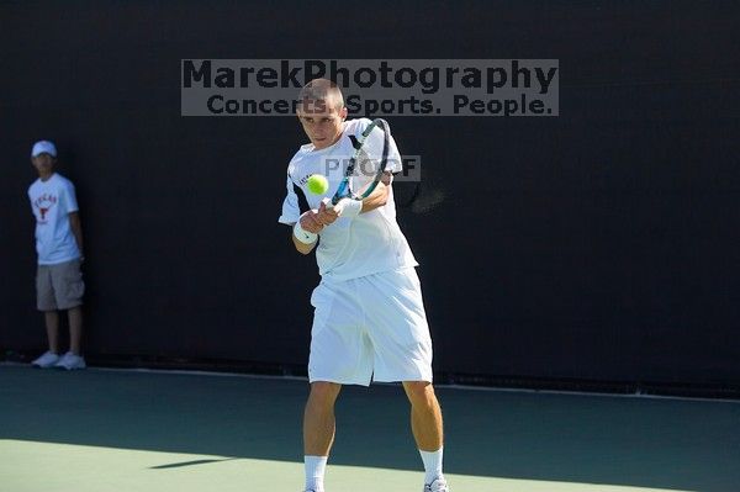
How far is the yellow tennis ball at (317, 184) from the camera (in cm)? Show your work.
Endpoints: (305, 184), (328, 184)
Physical size: about 8.2 cm
Size in pixels = 328 - 305 = 23 px
Focal length: about 2740 px
Distance = focal length * physical size / size in pixels = 2740 * 8.2 / 23 = 976.9 cm
